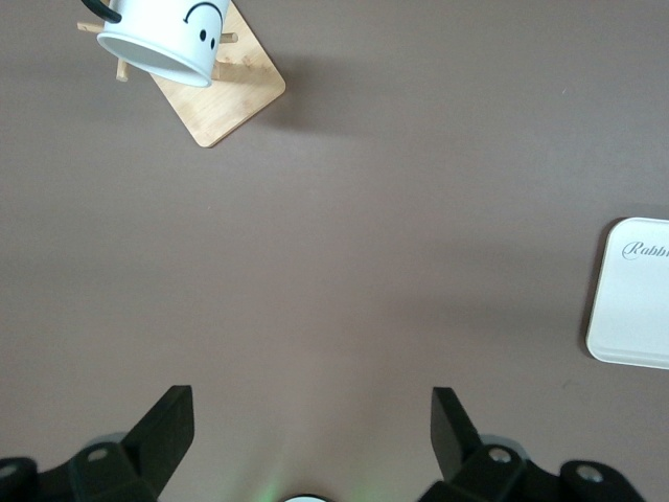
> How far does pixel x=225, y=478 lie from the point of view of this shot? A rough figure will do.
approx. 0.71 m
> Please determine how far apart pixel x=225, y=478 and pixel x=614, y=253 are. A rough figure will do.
approx. 0.74 m
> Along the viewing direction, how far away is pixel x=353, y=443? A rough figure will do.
approx. 0.68 m
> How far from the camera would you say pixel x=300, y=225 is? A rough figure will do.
approx. 0.63 m
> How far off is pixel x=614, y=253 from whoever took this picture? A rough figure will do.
approx. 0.59 m
